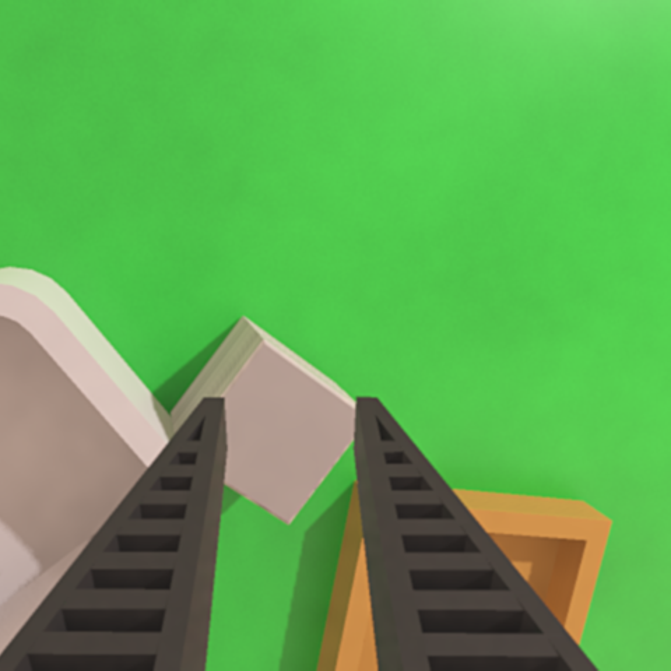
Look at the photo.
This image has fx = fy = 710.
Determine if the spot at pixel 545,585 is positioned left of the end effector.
nope
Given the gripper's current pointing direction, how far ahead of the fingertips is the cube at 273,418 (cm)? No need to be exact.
2 cm
